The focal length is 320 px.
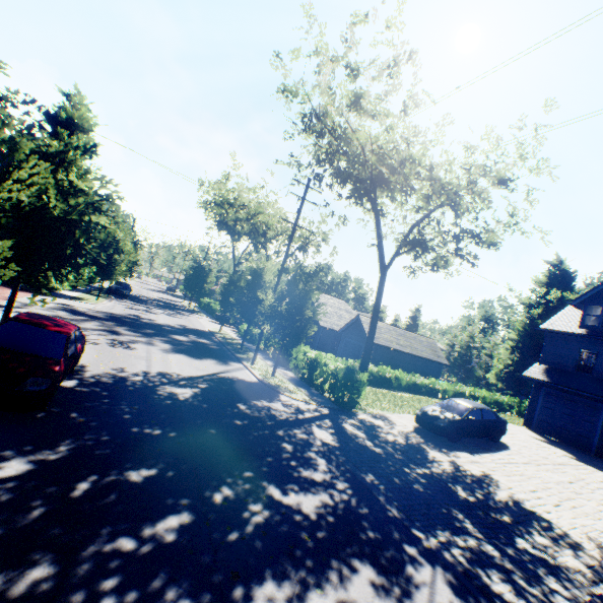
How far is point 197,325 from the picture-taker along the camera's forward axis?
32.2 meters

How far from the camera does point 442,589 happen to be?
5403mm

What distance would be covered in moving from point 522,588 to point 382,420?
30.7 feet

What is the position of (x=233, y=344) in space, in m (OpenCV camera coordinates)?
(-5.36, 3.50, 26.02)

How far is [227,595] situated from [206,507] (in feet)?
5.84

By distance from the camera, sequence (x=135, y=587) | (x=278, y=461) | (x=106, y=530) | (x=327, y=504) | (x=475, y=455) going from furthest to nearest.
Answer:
1. (x=475, y=455)
2. (x=278, y=461)
3. (x=327, y=504)
4. (x=106, y=530)
5. (x=135, y=587)

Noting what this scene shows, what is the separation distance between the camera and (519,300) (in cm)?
5239

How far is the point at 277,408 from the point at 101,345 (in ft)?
27.5

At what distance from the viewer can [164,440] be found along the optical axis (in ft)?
25.6

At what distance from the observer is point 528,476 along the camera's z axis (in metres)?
12.1

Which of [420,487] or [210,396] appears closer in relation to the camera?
[420,487]

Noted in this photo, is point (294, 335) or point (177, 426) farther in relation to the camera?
point (294, 335)

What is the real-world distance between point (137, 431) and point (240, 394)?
18.6 ft

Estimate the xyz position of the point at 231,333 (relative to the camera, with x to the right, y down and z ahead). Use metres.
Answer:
(-7.07, 3.35, 33.37)

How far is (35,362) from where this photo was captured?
24.3 feet

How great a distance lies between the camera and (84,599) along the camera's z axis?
370cm

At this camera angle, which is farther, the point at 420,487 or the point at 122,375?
the point at 122,375

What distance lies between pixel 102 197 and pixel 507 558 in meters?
15.7

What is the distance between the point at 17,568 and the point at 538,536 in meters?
10.9

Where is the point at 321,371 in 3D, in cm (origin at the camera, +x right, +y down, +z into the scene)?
(113, 398, 1830)

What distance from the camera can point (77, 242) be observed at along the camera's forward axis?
10.9 m

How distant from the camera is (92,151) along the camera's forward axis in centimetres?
1128

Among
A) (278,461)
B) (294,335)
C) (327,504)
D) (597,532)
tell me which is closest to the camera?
(327,504)
